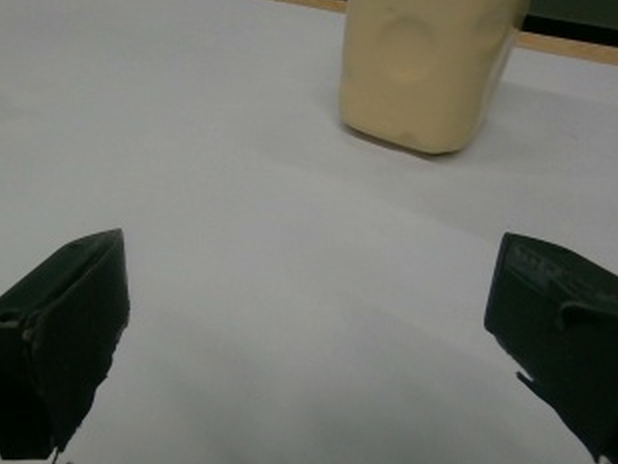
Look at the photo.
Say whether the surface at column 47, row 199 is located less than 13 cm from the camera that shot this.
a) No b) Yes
a

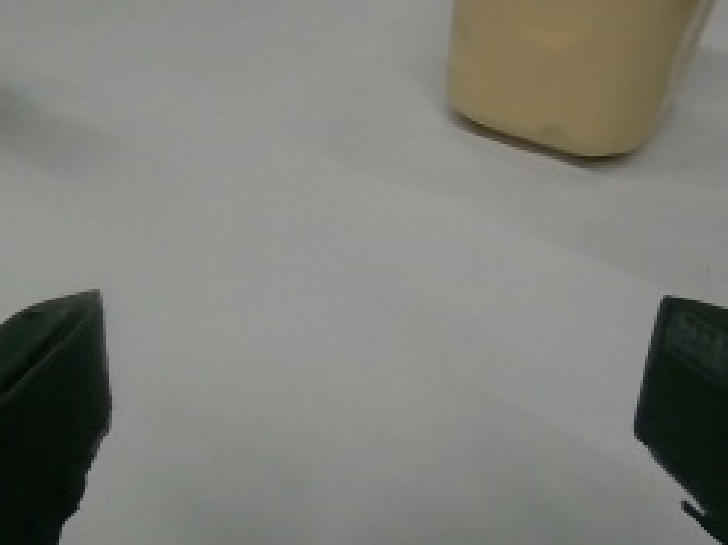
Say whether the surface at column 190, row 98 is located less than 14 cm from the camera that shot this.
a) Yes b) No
b

